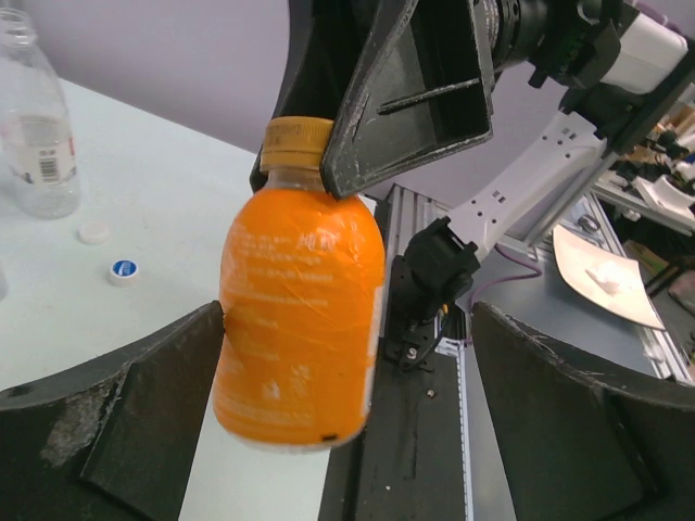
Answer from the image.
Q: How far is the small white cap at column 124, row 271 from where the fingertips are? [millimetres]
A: Roughly 421 millimetres.
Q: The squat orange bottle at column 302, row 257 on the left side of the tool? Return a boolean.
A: True
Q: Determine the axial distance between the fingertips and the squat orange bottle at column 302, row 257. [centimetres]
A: 1.0 centimetres forward.
